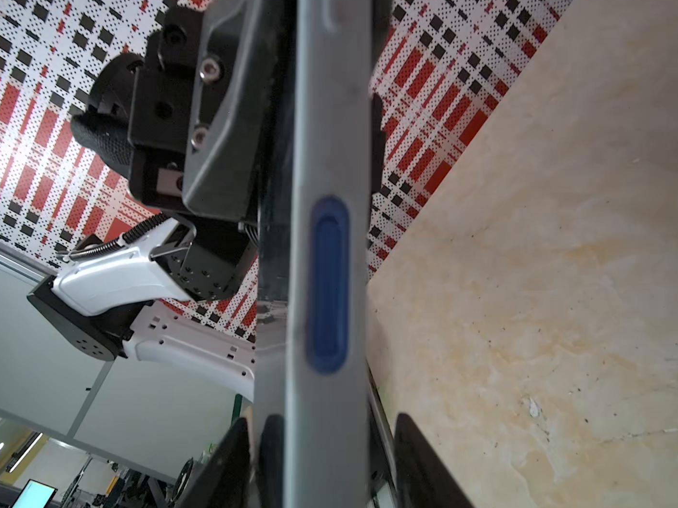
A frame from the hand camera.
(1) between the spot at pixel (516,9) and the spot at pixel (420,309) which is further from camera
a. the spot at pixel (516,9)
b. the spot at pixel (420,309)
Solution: a
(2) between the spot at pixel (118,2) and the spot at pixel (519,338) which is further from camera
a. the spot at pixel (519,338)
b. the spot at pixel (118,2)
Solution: b
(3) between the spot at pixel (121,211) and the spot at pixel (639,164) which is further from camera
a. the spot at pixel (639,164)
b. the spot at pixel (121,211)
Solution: b
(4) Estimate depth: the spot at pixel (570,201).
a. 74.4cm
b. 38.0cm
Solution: b
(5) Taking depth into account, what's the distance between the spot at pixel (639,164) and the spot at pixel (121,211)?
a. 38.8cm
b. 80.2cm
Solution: b
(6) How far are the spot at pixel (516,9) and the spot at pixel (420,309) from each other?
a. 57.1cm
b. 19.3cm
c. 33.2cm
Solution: a
